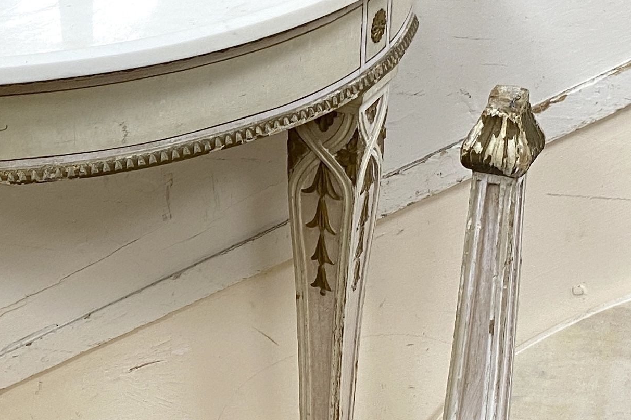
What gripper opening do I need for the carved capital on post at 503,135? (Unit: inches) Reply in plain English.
Measured across, the carved capital on post at 503,135 comes to 2.4 inches.

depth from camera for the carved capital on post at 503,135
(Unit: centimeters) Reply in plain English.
The depth of the carved capital on post at 503,135 is 164.7 centimeters.

